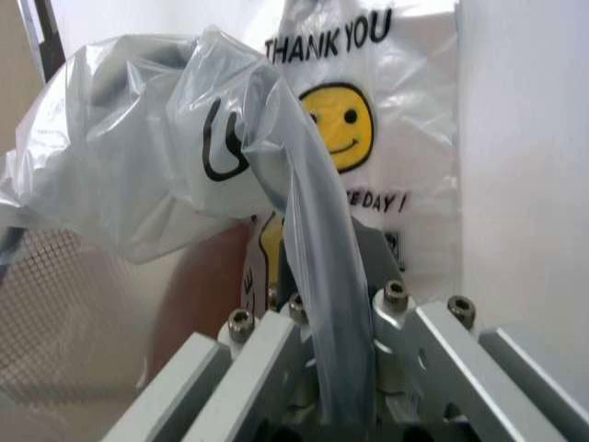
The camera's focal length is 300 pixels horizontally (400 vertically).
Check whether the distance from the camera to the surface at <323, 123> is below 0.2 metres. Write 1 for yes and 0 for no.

0

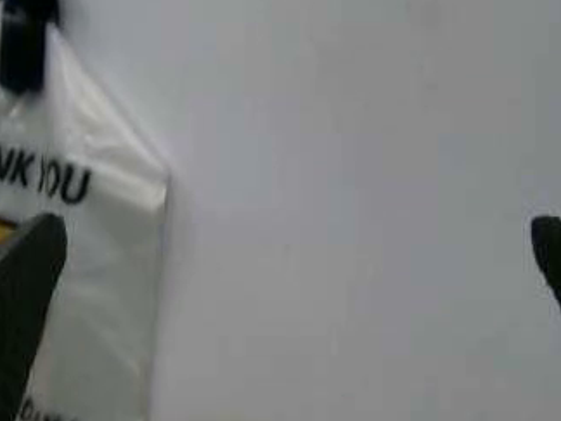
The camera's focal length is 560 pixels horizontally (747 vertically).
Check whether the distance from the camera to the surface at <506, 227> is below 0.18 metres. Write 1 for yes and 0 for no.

0

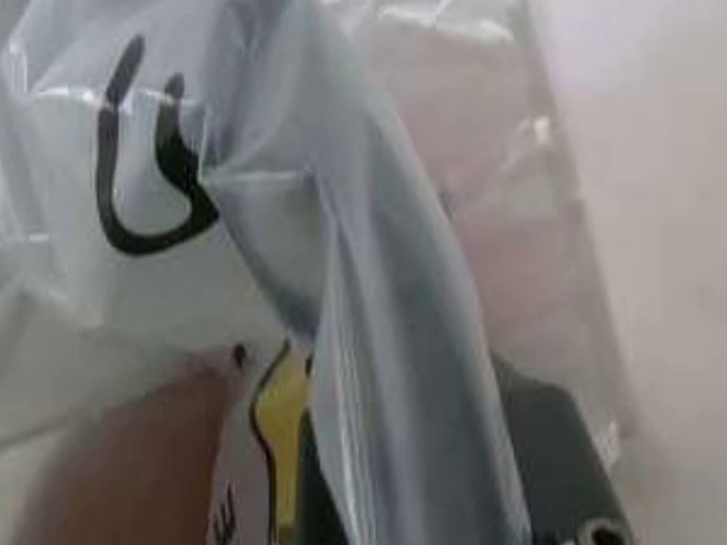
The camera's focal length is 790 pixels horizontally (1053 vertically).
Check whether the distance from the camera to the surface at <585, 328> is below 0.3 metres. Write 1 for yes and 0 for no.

0

